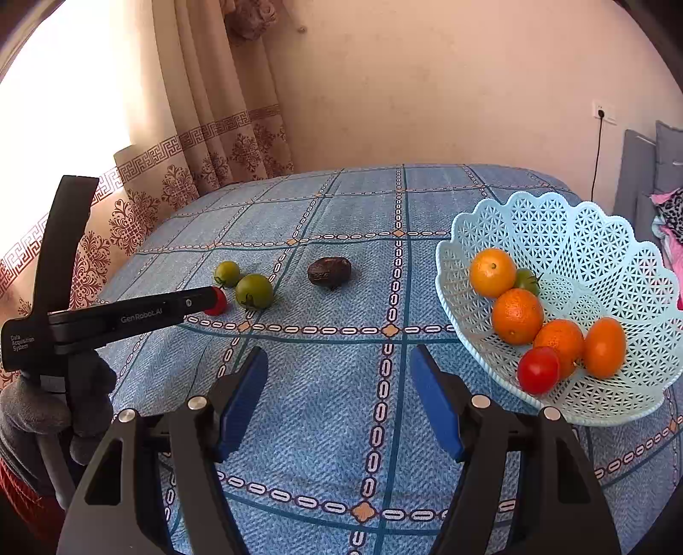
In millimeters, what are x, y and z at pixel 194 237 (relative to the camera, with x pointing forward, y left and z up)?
(377, 234, 73)

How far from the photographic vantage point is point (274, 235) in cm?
33.8

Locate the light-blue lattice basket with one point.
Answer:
(576,239)

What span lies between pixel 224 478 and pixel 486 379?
182 millimetres

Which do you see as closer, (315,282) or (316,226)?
(315,282)

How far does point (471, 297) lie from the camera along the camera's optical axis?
0.17m

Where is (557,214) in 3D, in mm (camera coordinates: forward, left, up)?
(184, -214, 66)

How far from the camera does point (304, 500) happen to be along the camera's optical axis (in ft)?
0.36

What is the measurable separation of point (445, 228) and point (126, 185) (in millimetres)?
706

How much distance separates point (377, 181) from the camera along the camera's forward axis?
0.42 m

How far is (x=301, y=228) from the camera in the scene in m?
0.34

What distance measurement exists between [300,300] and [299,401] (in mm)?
100

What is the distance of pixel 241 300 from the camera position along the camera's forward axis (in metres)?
0.22

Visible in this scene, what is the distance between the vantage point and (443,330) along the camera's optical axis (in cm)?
18.0

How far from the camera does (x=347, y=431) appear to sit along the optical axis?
0.461 ft

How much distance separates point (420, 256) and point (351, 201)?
161mm
